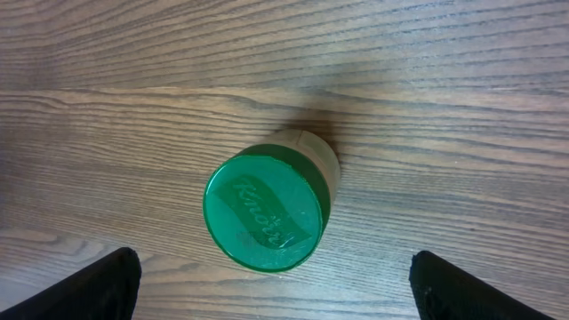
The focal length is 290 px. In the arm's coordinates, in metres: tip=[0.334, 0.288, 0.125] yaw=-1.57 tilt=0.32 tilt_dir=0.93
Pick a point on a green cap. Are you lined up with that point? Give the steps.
Green cap: pixel (268, 204)
Going straight down, the gripper lands at: (307, 209)
Error right in the picture ≈ -0.020 m
Error up in the picture ≈ 0.001 m
Picture right, in the arm's axes = (cos(yaw), sin(yaw)) = (cos(-1.57), sin(-1.57)) = (0.001, -1.000)
Picture up, in the arm's axes = (-sin(yaw), cos(yaw)) = (1.000, 0.001)
Move = error right * picture right + error up * picture up = -0.020 * (0.001, -1.000) + 0.001 * (1.000, 0.001) = (0.001, 0.020) m
Target = tip + move = (0.334, 0.288) + (0.001, 0.020) = (0.335, 0.308) m
Length of the move = sqrt(0.001^2 + 0.020^2) = 0.02002 m
Lined up (within 0.02 m)? 0.02002 >= 0.02, so no
